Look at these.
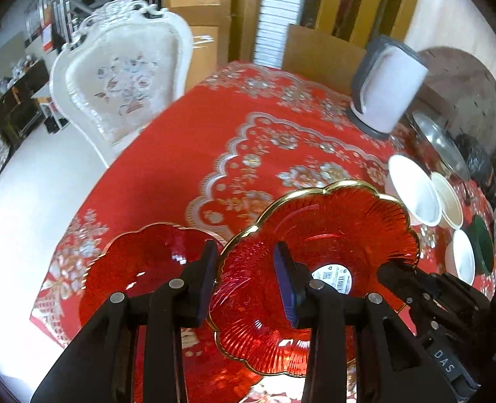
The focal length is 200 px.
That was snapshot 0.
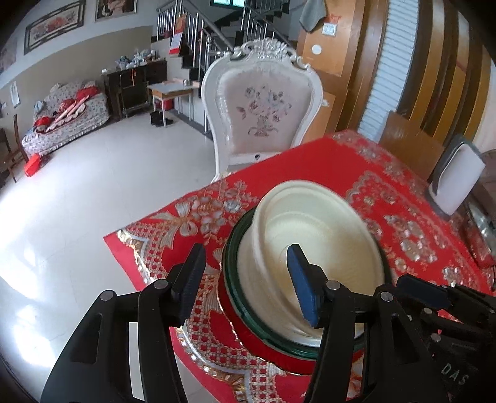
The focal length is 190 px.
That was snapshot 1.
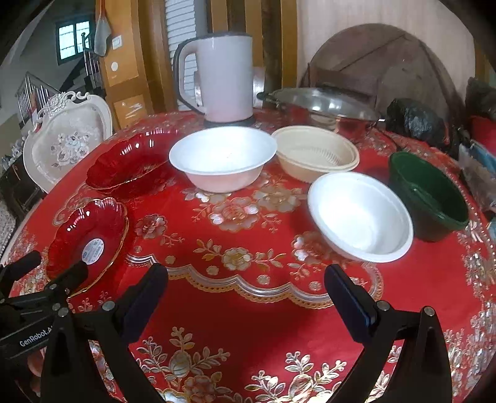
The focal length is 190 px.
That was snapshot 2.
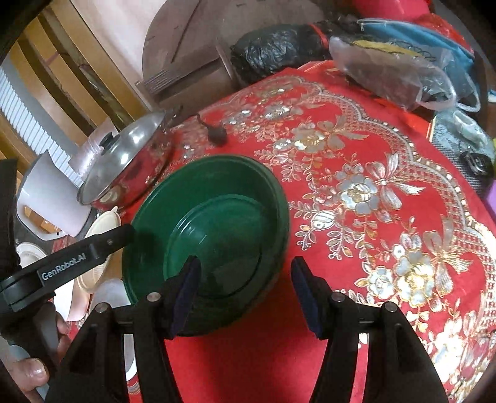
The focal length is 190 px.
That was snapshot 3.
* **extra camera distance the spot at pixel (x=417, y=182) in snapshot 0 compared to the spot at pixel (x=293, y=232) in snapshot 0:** 17.5 cm
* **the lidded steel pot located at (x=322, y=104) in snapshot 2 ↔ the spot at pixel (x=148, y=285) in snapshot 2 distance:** 54.5 cm
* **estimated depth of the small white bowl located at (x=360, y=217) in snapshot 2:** 21.9 cm
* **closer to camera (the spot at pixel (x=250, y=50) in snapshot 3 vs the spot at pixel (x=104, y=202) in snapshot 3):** The spot at pixel (x=104, y=202) in snapshot 3
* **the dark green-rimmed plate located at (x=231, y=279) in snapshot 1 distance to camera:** 13.5 cm
